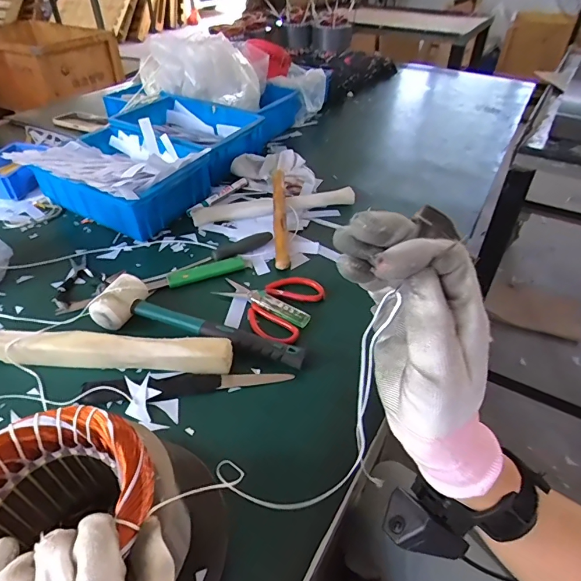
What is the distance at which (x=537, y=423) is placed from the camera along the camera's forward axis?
133.2 centimetres

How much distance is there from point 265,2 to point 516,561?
67.08 inches

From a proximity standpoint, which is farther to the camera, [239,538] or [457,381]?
[239,538]

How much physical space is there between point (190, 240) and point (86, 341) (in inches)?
10.43

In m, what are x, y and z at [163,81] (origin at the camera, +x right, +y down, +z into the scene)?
(-0.291, -0.480, 0.967)

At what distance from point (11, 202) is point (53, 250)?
190mm

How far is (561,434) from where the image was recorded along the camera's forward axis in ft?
4.29

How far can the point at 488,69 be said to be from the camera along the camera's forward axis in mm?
2388

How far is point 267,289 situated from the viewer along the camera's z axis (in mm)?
609

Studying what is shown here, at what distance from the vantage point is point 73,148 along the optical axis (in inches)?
30.28

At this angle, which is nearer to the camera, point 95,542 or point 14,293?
point 95,542

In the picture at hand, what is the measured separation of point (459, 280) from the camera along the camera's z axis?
21.2 cm

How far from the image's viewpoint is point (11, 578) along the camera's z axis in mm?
214

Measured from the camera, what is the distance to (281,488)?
1.403 feet

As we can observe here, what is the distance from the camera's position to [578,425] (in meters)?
1.29

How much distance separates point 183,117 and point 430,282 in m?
0.89

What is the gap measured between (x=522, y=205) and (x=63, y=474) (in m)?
1.94

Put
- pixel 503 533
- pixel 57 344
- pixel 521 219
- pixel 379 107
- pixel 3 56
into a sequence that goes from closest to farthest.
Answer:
pixel 503 533 < pixel 57 344 < pixel 379 107 < pixel 521 219 < pixel 3 56

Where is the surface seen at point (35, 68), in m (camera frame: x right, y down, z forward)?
(-1.347, -1.169, 2.224)

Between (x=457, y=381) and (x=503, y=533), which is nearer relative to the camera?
(x=457, y=381)

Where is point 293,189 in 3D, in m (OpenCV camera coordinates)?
(0.006, -0.192, 0.801)

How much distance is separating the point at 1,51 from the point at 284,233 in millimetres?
2364

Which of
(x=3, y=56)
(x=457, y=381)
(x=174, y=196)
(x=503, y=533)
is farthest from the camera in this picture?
(x=3, y=56)
